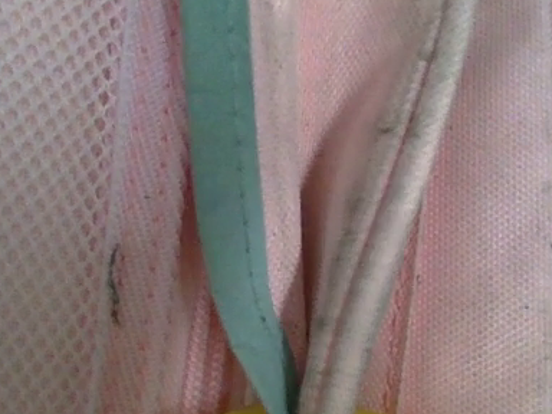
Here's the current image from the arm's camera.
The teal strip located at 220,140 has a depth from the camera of 7.2 cm.
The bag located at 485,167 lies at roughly 8.5 cm from the camera.
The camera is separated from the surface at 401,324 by 8.5 cm.
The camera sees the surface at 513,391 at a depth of 8.0 cm.
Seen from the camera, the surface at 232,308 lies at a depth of 7.2 cm.
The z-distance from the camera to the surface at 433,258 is 8.5 cm.
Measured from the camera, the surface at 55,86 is 7.6 cm away.
